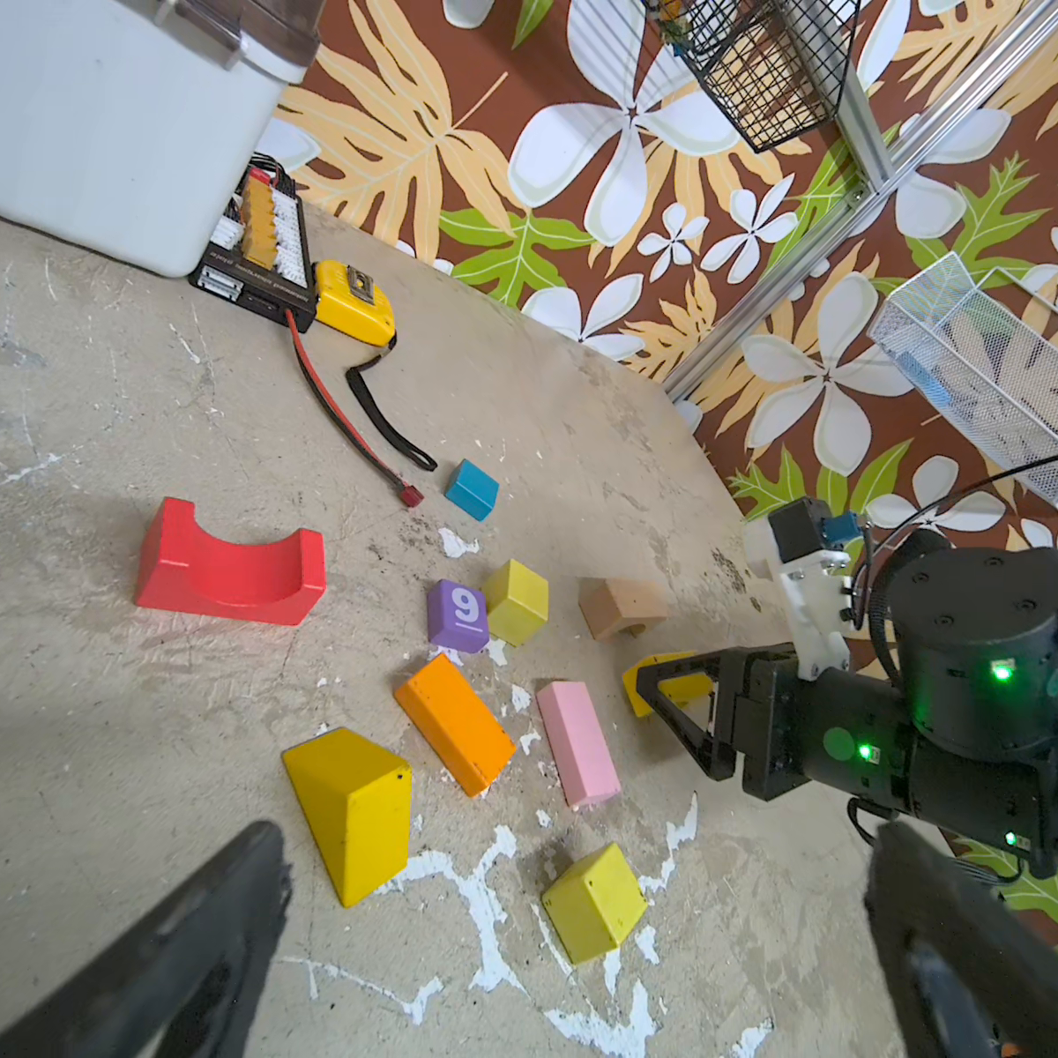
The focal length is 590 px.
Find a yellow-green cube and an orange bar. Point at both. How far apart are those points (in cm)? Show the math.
Yellow-green cube: at (595, 905), depth ≈ 25.1 cm
Orange bar: at (443, 703), depth ≈ 27.5 cm
Difference in the image plane ≈ 10.1 cm
Depth difference = 27.5 - 25.1 = 2.4 cm
Distance = sqrt(difference in the image plane^2 + depth difference^2) = sqrt(10.1^2 + 2.4^2) = 10.4 cm
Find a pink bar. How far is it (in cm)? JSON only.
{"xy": [566, 707], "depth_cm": 33.0}
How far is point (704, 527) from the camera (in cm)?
69.1
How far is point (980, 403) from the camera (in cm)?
64.4
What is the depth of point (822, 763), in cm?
28.8
